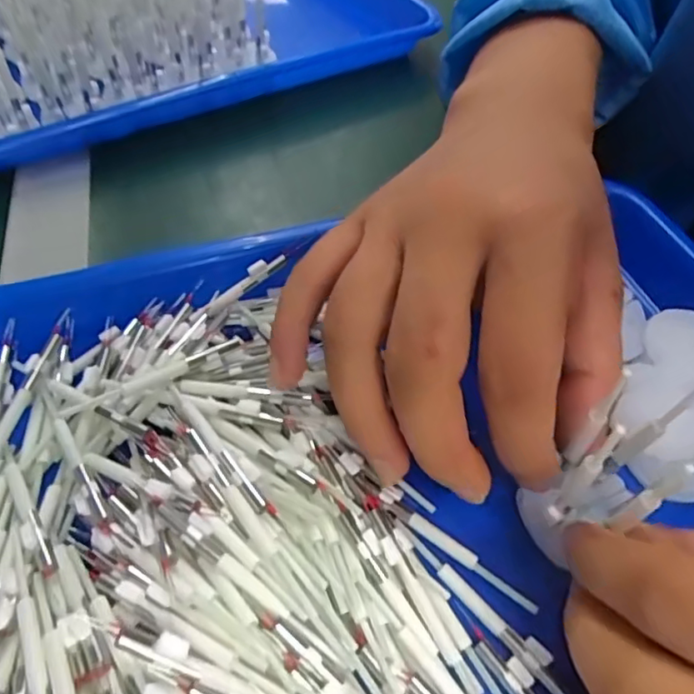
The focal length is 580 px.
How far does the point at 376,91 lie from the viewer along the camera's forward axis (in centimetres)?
39.1

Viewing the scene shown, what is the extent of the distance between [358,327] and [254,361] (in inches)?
2.25

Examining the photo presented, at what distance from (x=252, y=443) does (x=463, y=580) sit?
0.082m

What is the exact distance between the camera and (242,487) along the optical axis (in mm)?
186

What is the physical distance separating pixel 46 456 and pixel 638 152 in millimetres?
310

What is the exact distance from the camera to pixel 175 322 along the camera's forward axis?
0.233m

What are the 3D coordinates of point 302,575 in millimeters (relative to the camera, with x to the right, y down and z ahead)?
(-14, 67, 180)

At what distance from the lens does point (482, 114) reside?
0.758ft

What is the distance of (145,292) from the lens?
0.239m

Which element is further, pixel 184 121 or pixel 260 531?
pixel 184 121

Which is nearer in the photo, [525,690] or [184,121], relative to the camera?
[525,690]

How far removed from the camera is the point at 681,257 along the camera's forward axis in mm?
279

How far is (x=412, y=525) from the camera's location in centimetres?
20.8

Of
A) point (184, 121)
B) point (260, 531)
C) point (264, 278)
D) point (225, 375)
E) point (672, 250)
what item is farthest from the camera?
point (184, 121)

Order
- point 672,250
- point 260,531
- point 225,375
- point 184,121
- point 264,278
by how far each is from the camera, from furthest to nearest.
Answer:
point 184,121, point 672,250, point 264,278, point 225,375, point 260,531

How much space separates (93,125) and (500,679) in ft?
0.999

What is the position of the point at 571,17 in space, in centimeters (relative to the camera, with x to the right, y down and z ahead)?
(10.2, -15.0, 25.7)

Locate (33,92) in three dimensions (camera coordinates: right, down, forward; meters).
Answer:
(-0.190, -0.155, 0.332)

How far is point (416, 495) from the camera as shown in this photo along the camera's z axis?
215mm

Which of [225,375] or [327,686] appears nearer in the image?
[327,686]

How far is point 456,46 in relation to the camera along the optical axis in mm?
289

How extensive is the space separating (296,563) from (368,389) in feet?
0.184

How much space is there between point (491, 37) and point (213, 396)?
8.54 inches
